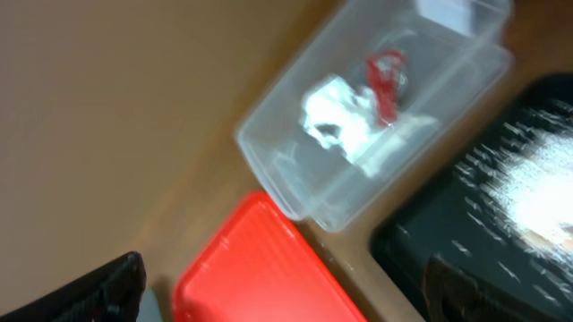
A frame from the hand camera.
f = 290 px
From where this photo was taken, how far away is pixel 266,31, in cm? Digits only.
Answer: 58.9
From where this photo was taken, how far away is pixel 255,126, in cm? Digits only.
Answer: 44.4
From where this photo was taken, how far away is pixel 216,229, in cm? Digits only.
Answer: 56.2
